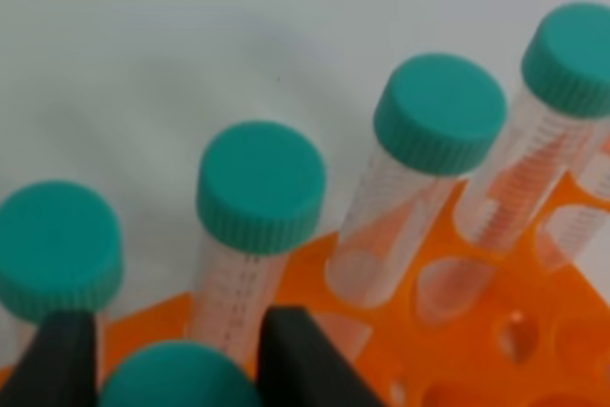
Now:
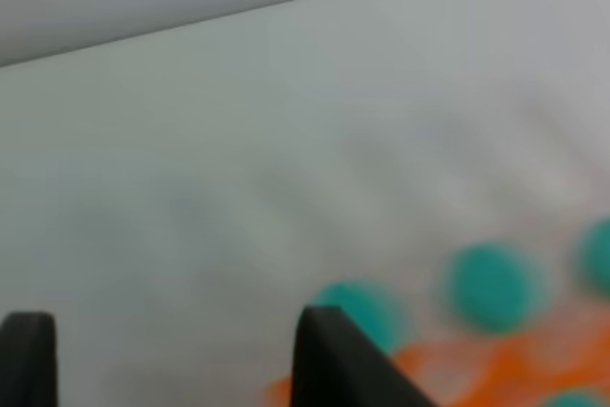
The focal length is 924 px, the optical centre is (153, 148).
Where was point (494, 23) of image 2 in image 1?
out of view
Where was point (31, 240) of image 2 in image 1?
out of view
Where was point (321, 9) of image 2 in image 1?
out of view
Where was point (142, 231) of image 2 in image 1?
out of view
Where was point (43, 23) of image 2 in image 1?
out of view
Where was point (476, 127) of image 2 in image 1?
[198, 74]
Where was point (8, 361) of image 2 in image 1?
on the gripper
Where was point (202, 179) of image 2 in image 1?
out of view
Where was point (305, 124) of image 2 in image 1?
out of view
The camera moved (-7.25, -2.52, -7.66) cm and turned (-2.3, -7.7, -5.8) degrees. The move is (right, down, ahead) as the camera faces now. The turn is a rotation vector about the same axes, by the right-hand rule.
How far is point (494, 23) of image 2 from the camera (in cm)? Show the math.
Same point in image 1: out of view, so can't triangulate
Depth by eye ≈ 41.9 cm
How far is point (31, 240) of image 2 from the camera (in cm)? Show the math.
Same point in image 1: out of view, so can't triangulate
Depth by eye ≈ 34.6 cm
